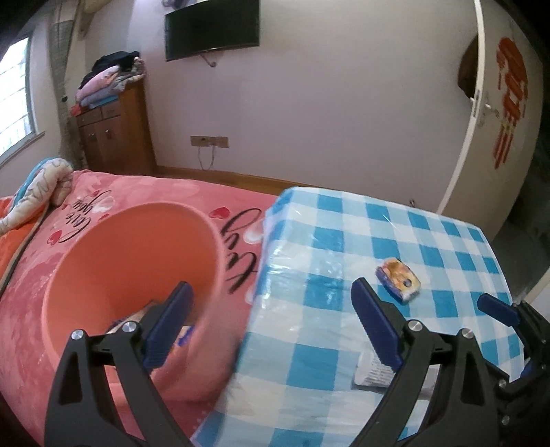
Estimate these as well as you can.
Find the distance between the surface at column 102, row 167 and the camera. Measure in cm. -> 159.8 cm
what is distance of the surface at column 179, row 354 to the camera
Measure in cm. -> 9.8 cm
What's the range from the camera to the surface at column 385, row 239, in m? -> 0.367 m
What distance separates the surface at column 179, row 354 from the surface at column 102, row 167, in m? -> 2.365 m
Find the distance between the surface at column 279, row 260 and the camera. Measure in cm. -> 32.6 cm
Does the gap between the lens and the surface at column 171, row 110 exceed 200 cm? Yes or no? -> No
